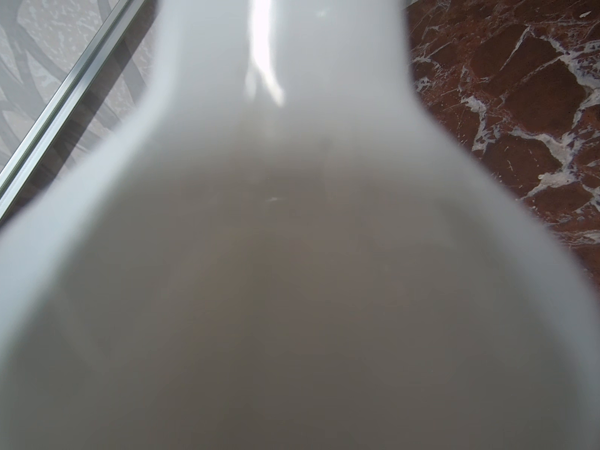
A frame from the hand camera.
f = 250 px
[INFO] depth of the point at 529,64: 0.31 meters
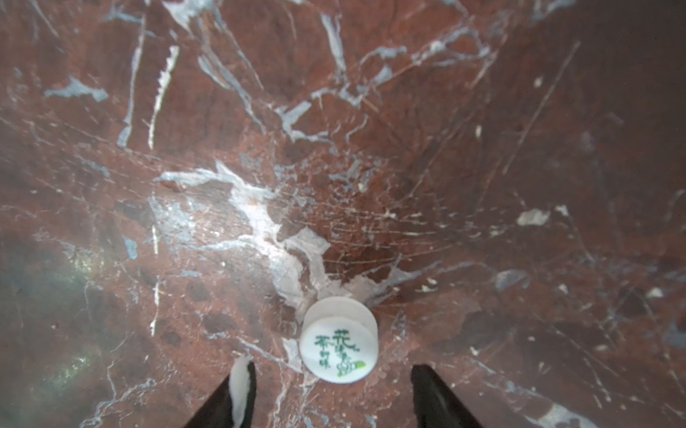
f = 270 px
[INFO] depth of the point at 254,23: 0.08 meters
